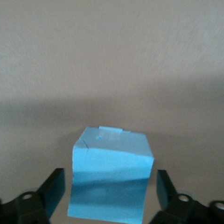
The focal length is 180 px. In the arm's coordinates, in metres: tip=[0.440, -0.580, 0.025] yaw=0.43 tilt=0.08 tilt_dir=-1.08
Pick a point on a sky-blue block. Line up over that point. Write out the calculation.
Sky-blue block: pixel (110, 182)
Where the gripper would land: (111, 182)
Gap right in the image ≈ 0.001 m
Gap up in the image ≈ 0.015 m
Image right, in the arm's axes = (cos(yaw), sin(yaw)) = (cos(0.43), sin(0.43)) = (0.909, 0.417)
Image up, in the arm's axes = (-sin(yaw), cos(yaw)) = (-0.417, 0.909)
Move = gap right * image right + gap up * image up = 0.001 * (0.909, 0.417) + 0.015 * (-0.417, 0.909) = (-0.005, 0.014) m
Goal = tip + move = (0.440, -0.580) + (-0.005, 0.014) = (0.435, -0.566) m
Length of the move = sqrt((-0.005)^2 + 0.014^2) = 0.015 m
Lined up before the move (within 0.02 m)? 0.015 < 0.02, so yes
